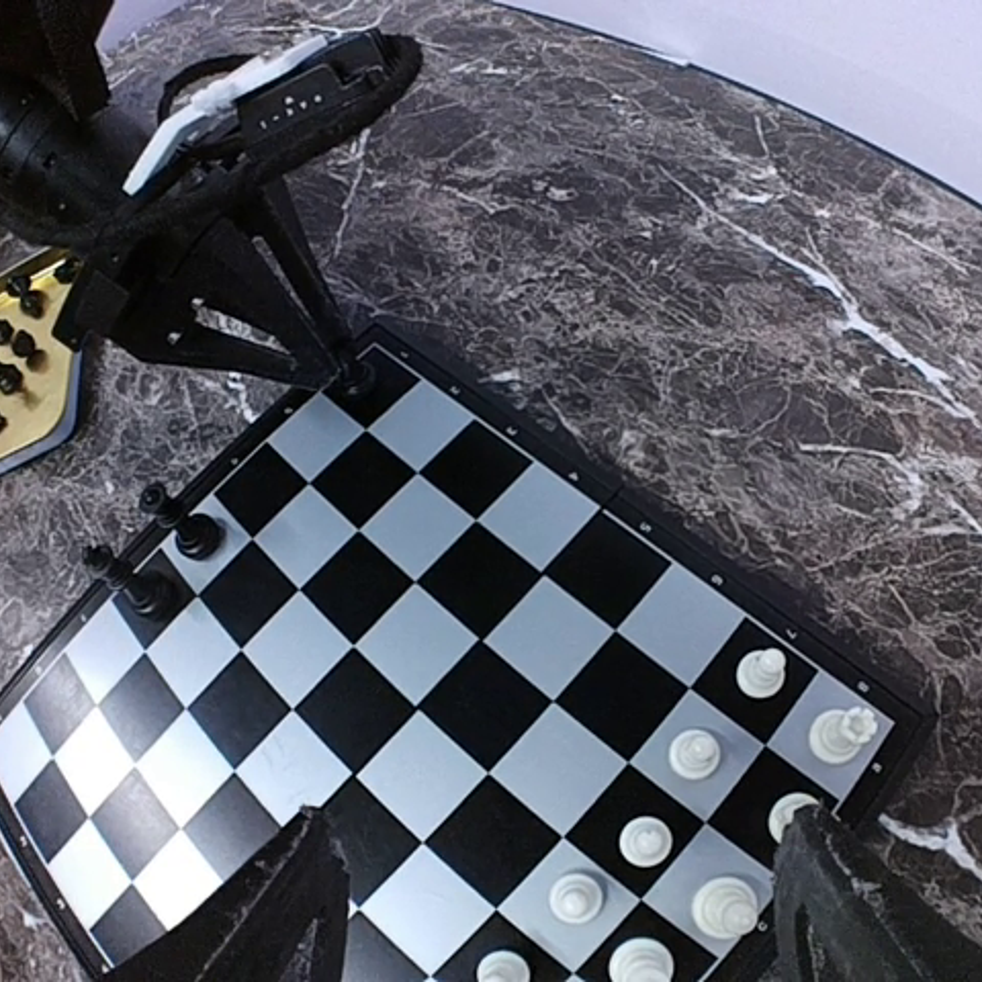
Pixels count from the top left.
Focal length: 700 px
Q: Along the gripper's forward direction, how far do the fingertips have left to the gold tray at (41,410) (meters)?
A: About 0.245 m.
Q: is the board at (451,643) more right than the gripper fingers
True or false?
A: False.
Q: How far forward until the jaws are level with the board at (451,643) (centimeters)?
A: About 12.5 cm.
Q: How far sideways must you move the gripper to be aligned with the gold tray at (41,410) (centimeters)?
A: Left by 29.2 cm.
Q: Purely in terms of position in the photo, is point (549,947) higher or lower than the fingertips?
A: Lower.
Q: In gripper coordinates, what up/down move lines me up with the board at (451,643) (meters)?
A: Down by 0.059 m.
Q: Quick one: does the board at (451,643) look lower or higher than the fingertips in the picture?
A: Higher.
